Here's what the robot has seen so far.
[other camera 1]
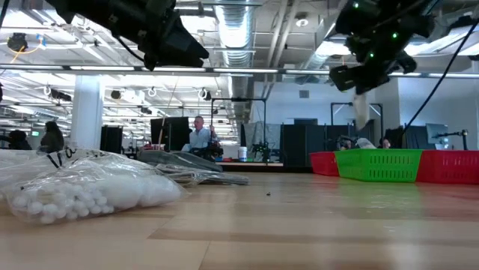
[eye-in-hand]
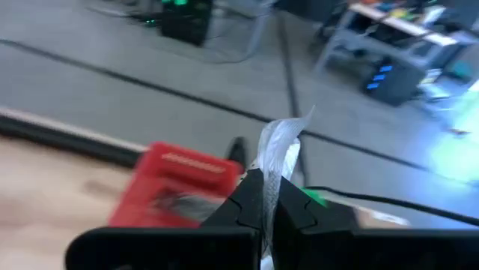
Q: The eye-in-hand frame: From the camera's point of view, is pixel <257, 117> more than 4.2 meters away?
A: Nope.
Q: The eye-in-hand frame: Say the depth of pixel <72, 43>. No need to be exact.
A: It's roughly 2.0 meters from the lens.
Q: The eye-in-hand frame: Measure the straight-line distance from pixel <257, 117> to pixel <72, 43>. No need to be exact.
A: Around 1.7 meters.
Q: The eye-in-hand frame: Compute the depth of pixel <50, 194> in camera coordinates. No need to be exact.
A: Depth: 0.3 meters.
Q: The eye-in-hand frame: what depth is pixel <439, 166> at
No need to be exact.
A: Looks like 2.4 meters.
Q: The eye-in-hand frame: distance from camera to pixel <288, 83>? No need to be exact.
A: 2.7 meters.
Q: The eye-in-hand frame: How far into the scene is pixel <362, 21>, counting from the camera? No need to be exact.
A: Close to 2.8 meters.
